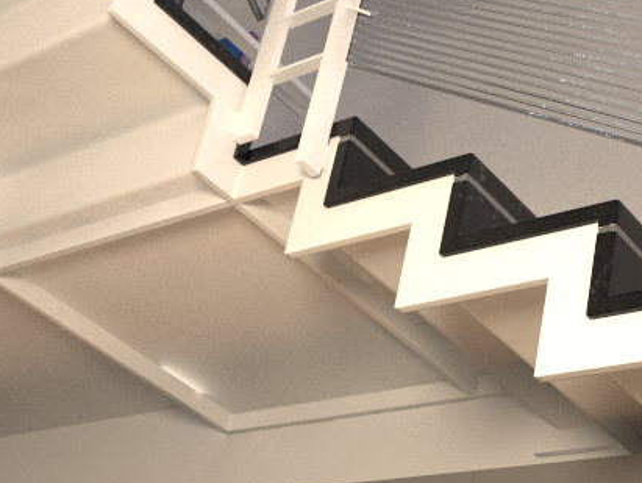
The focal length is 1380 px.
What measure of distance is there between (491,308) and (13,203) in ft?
4.45

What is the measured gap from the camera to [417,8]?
2583 millimetres

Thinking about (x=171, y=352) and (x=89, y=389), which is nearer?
(x=171, y=352)

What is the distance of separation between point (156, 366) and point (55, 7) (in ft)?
3.61

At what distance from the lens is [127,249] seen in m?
3.11

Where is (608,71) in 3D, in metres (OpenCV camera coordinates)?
(0.44, -0.26, 2.16)

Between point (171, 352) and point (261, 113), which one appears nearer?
point (261, 113)

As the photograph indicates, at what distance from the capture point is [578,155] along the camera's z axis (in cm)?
350

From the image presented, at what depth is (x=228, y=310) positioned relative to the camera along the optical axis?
3266 mm

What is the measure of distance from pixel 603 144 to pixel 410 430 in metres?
0.86

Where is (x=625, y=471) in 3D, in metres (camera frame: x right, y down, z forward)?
(0.54, 0.41, 2.47)

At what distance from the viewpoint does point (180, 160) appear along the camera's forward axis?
2.83 m

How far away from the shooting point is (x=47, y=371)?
3.98 m

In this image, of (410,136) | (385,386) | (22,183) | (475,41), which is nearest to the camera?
(475,41)

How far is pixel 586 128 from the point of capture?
214 centimetres

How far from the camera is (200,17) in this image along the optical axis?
4.98 meters

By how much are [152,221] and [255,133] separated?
0.32m

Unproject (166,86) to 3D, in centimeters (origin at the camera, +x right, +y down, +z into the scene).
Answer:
(-32, -32, 285)

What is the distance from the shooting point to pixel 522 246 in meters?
2.16

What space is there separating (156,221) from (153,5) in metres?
0.46

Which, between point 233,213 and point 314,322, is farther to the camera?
point 314,322

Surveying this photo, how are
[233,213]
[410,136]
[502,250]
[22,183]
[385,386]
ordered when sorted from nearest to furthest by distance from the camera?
1. [502,250]
2. [233,213]
3. [22,183]
4. [385,386]
5. [410,136]

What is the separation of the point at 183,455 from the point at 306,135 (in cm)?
157
